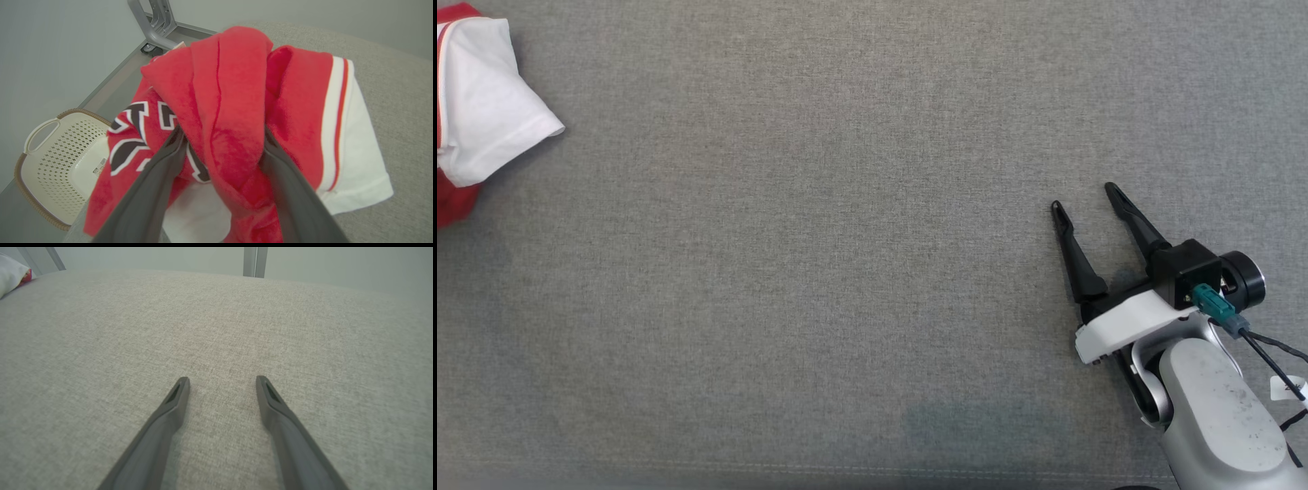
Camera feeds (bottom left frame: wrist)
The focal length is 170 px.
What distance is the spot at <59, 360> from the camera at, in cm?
13.4 centimetres

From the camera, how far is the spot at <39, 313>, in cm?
20.2 centimetres

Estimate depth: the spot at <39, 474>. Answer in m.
0.080 metres

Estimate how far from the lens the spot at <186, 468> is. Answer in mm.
78 millimetres

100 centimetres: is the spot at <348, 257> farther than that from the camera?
no

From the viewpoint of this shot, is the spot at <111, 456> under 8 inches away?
yes

